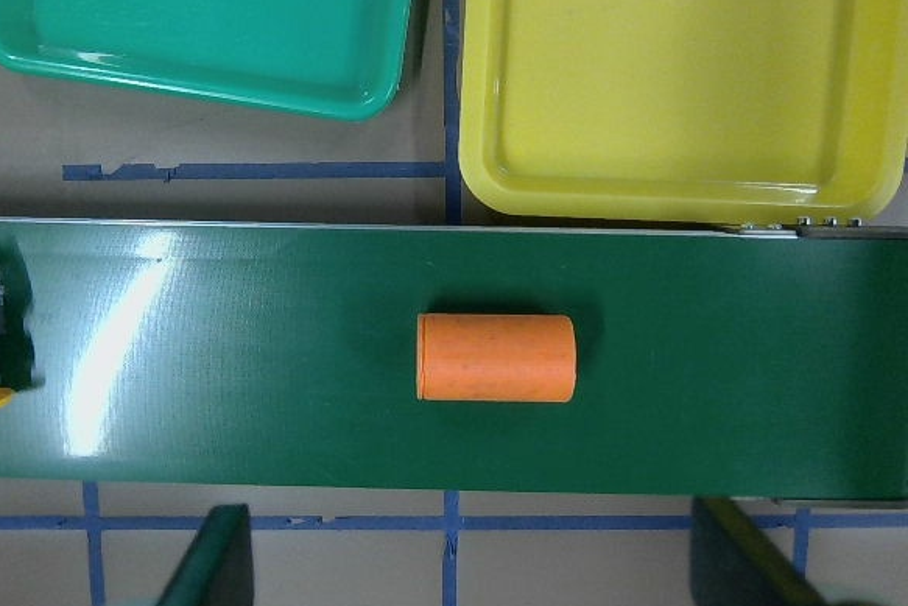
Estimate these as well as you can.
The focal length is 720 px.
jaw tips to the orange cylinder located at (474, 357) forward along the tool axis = 21.0 cm.
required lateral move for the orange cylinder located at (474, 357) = Right.
